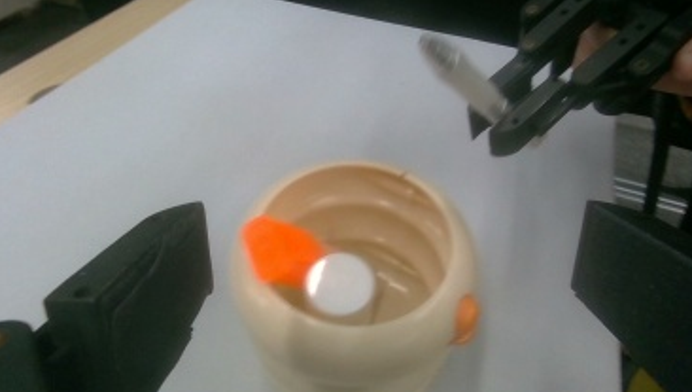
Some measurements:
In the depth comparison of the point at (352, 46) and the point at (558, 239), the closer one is the point at (558, 239).
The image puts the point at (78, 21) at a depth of 1.823 m.
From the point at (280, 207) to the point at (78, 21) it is 2.154 m.
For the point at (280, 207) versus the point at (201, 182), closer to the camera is the point at (280, 207).
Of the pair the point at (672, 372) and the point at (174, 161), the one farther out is the point at (174, 161).
